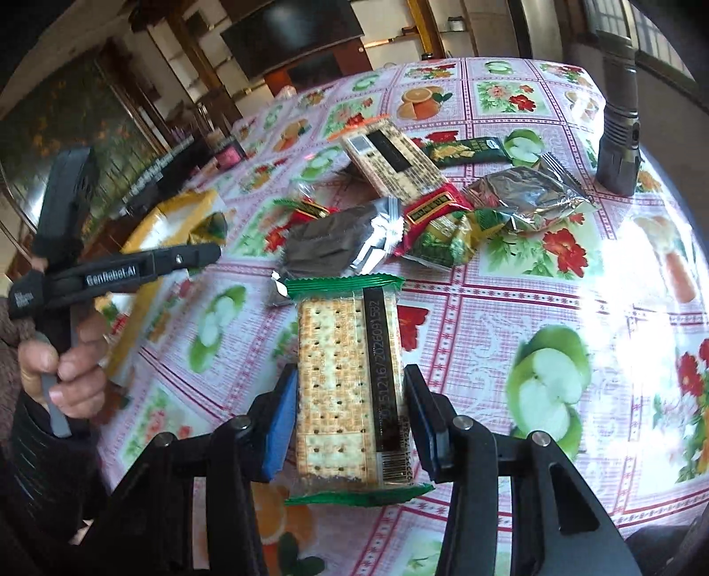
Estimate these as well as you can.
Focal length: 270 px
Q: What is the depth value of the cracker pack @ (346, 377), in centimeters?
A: 11.1 cm
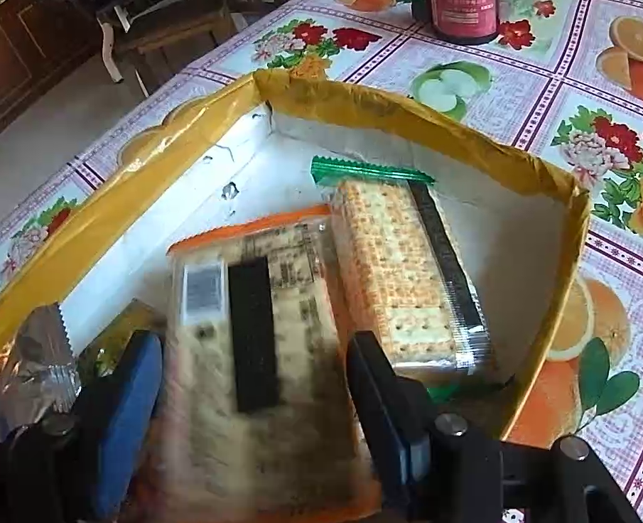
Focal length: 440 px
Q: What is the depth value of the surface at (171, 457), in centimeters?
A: 11.9 cm
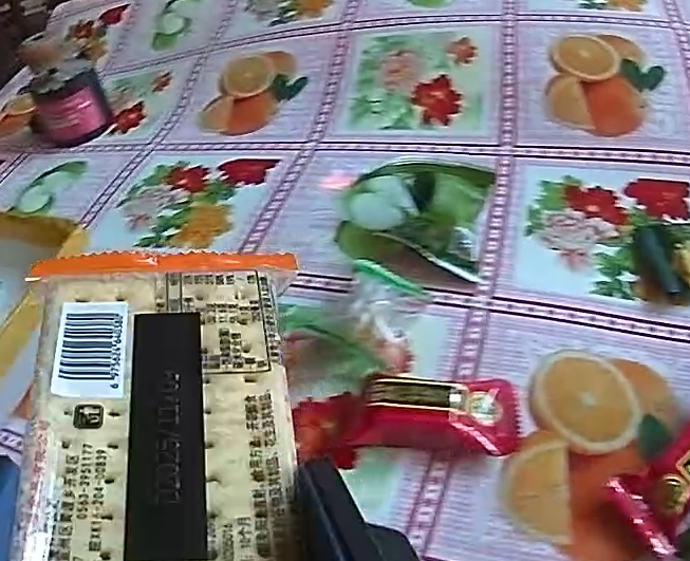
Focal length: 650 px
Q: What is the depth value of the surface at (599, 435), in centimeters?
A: 23.0 cm
